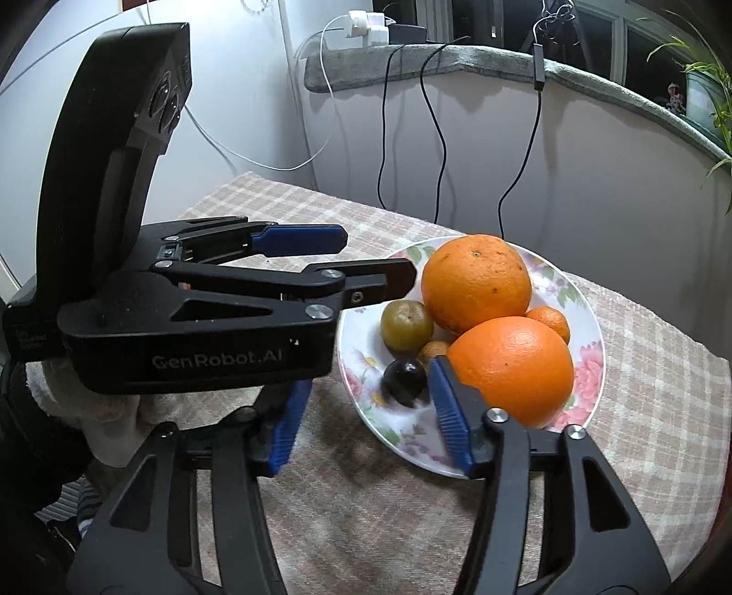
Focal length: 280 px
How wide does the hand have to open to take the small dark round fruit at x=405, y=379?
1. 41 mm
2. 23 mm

2

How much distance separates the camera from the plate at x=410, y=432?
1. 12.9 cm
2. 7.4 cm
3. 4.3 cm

1

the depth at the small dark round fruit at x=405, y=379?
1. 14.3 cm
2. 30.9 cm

1

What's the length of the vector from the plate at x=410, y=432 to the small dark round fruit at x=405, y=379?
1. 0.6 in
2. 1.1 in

2

